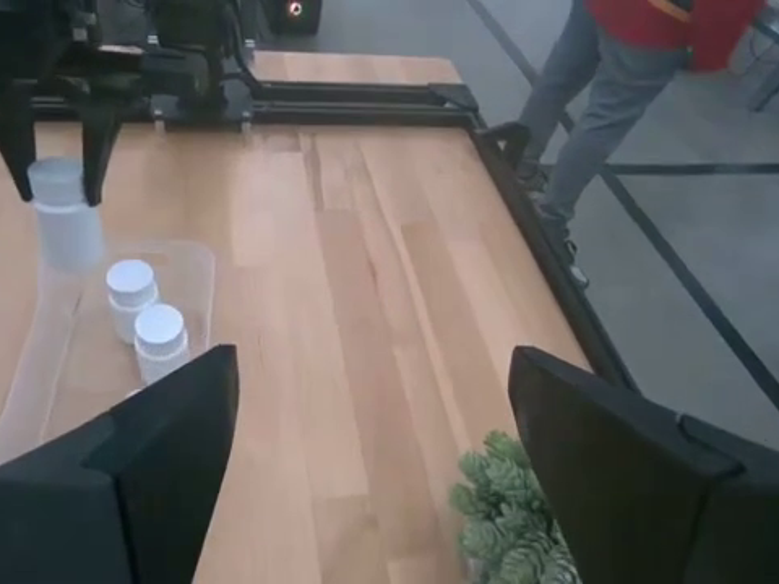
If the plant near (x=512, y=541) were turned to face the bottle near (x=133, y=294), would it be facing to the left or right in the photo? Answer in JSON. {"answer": "left"}
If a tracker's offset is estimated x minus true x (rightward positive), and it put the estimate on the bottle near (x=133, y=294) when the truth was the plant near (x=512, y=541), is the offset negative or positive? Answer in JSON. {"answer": "negative"}
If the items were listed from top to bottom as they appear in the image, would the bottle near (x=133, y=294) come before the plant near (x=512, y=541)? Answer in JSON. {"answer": "yes"}
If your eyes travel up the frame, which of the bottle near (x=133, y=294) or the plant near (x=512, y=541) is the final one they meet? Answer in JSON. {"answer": "the bottle"}
